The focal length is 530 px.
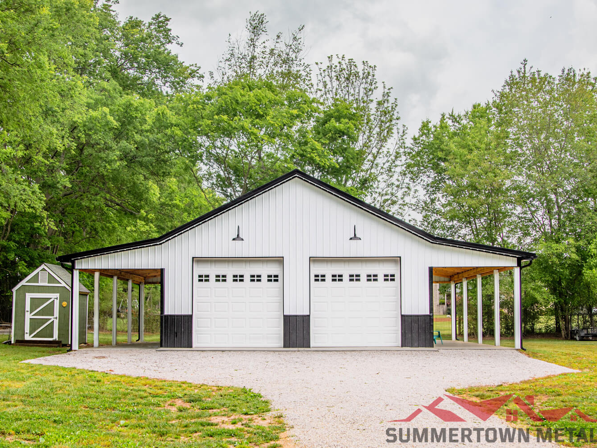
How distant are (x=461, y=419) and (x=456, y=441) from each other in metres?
0.98

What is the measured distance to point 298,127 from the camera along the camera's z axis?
3047cm

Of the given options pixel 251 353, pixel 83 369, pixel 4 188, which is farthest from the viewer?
pixel 4 188

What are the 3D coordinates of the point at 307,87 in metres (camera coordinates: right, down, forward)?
(0.55, -8.38, 32.54)

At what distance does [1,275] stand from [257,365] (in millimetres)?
19223

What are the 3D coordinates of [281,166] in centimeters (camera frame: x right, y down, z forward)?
(-88, -305, 2814)

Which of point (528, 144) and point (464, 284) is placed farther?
point (528, 144)

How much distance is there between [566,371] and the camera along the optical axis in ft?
36.8

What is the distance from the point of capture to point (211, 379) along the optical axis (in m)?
9.92

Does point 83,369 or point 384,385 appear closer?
point 384,385

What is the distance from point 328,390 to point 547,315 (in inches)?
838

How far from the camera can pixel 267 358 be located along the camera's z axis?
1335cm

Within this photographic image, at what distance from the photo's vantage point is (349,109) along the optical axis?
1198 inches

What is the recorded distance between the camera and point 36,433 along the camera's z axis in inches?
228

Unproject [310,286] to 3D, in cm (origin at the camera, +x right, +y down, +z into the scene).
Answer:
(35, 185, 1582)

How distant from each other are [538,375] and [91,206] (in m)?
19.9

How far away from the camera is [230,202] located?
15808 millimetres

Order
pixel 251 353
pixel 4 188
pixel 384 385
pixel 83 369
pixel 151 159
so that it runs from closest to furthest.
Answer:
pixel 384 385, pixel 83 369, pixel 251 353, pixel 4 188, pixel 151 159

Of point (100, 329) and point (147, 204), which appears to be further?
point (100, 329)

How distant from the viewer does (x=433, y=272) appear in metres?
19.1

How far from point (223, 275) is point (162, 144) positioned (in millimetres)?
10224

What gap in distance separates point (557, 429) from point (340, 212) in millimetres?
10512

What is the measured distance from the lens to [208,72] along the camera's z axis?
32840 mm
